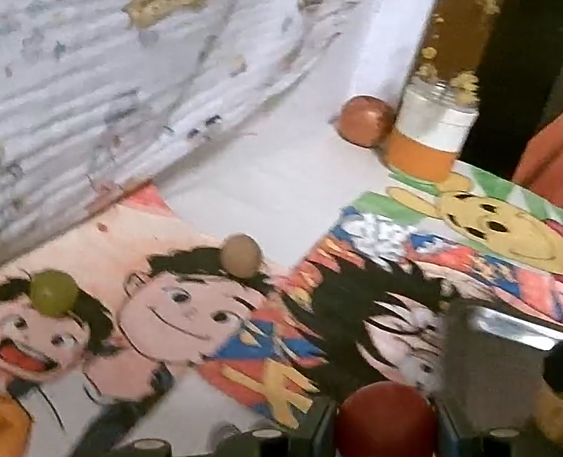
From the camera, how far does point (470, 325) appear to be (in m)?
0.362

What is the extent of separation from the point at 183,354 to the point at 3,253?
11.7 centimetres

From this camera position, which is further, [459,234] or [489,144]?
[489,144]

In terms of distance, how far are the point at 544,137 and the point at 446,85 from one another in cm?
35.4

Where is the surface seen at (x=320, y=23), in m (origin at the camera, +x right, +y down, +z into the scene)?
(0.030, -0.189, 0.474)

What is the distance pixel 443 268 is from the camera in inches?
16.89

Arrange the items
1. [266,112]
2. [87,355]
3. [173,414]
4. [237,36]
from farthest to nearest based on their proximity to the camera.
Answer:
[266,112], [237,36], [87,355], [173,414]

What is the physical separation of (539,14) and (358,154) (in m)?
0.425

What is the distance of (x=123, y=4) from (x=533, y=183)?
77.9 centimetres

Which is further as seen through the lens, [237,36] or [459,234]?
[459,234]

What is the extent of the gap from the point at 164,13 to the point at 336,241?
22.5 cm

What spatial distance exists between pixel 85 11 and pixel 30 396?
18.3 centimetres

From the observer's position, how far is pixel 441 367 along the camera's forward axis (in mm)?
303

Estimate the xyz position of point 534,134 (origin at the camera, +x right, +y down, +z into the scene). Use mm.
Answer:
(413, -165, 818)

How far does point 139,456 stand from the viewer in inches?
3.45

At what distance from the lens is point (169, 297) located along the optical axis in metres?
0.323

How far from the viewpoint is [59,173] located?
28.0cm

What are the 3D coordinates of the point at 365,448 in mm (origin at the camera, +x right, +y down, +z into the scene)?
(20, 55, 127)

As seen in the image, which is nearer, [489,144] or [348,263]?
[348,263]

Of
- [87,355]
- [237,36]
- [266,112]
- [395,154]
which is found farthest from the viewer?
[395,154]

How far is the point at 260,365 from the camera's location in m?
0.284

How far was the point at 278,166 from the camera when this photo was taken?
0.531 meters

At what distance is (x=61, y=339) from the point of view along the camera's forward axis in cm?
26.9
